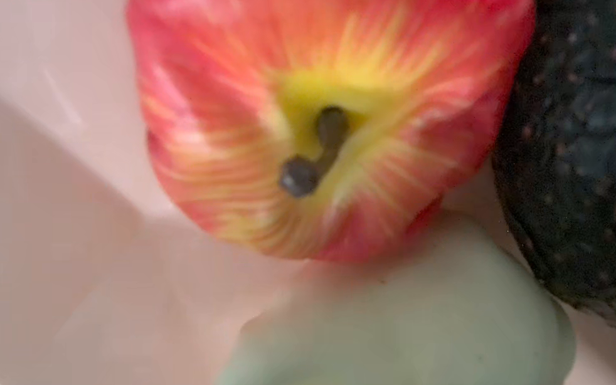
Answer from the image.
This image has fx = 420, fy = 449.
Query: Tell me how far into the scene the point at (444,376) sits, measured from the camera. [millimetres] A rough figure will do.
Result: 63 mm
Query: Which is farther out, the point at (579,15) or the point at (179,252)?
Result: the point at (179,252)
Query: Is the point at (382,285) or is the point at (328,34) the farther one from the camera?
Result: the point at (382,285)
Query: Find the depth of the point at (81,328). [millimetres] A rough figure will do.
Result: 124 mm
Query: Depth of the point at (439,310) from the viewer? [millimetres] A rough figure will do.
Result: 67 mm
